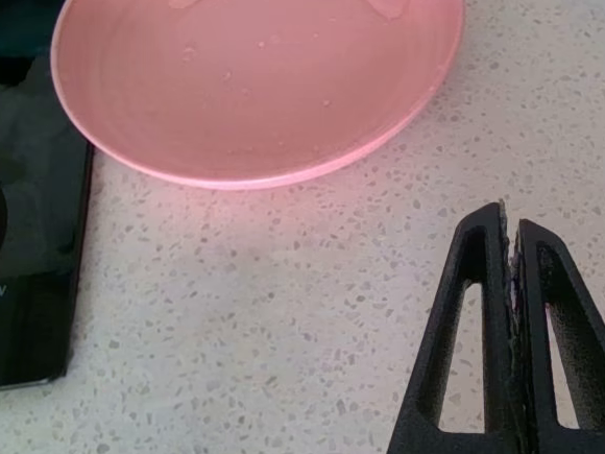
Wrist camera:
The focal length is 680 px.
Q1. Tell me how far it is between pixel 308,362 and the salmon-pink plate @ 259,31.
A1. about 19.4 centimeters

Q2. between pixel 308,362 and the salmon-pink plate @ 259,31 which is further from camera
A2. the salmon-pink plate @ 259,31

Q3. Pixel 320,424 closer than 40 centimeters to the lens?
A3. yes

Q4. Pixel 285,282 — depth?
A4. about 30.1 centimeters

Q5. Find the depth of pixel 196,180.
A5. about 30.4 centimeters

Q6. depth of pixel 455,57
A6. about 34.1 centimeters

